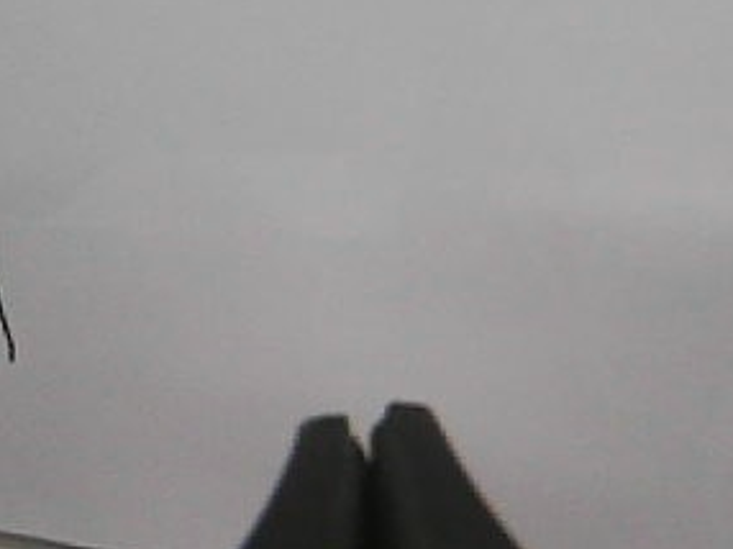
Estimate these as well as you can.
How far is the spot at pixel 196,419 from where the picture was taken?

37.5 centimetres.

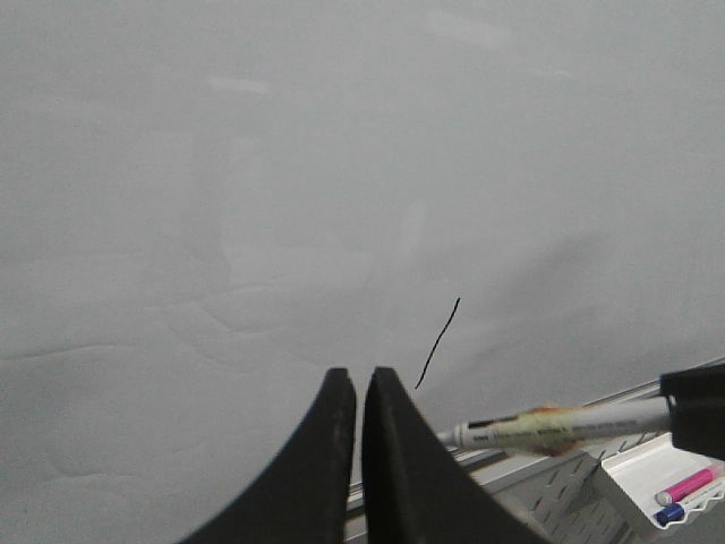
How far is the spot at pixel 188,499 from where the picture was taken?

26.4 centimetres.

